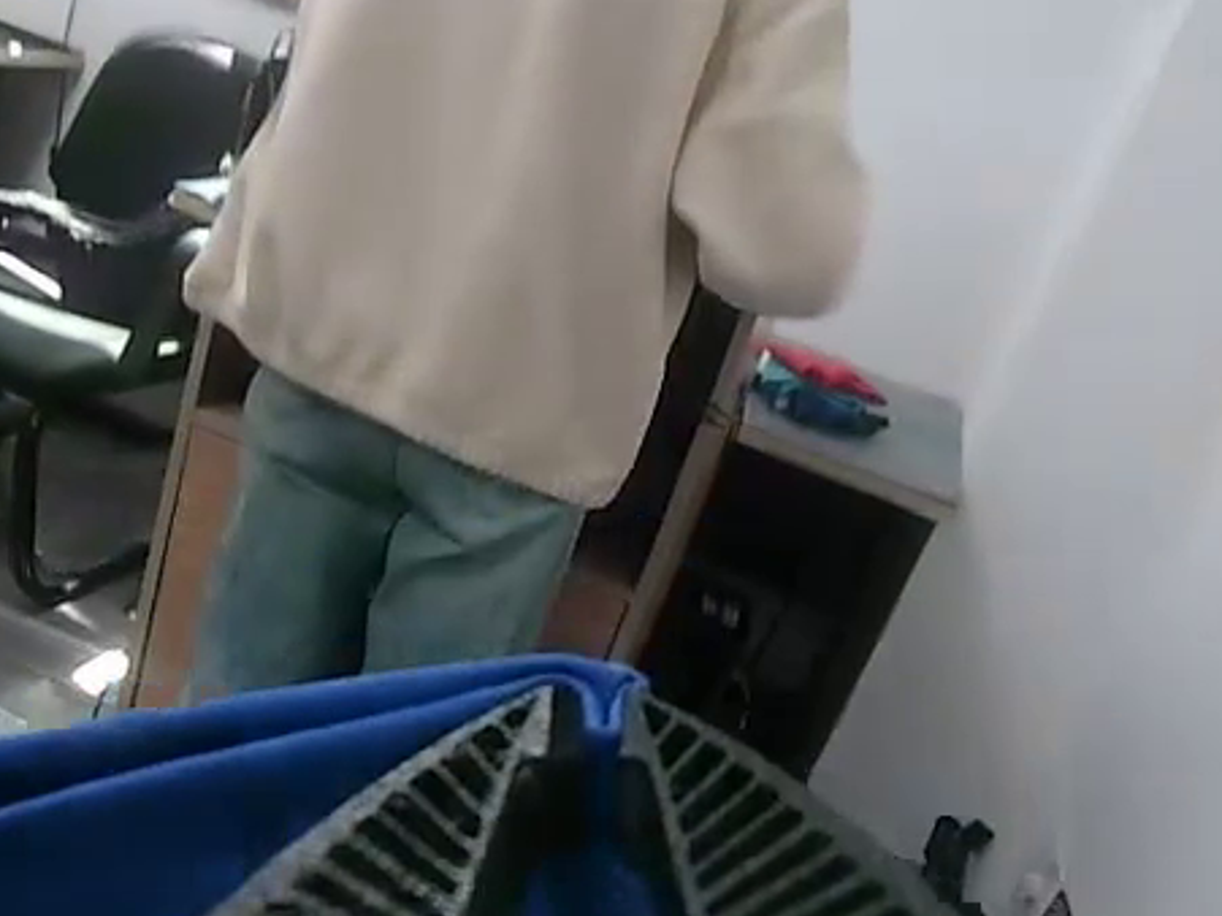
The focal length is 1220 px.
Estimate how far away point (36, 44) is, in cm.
223.6
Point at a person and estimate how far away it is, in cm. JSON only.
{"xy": [518, 188], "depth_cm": 97.7}
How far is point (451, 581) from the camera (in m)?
1.13
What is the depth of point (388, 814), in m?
0.10
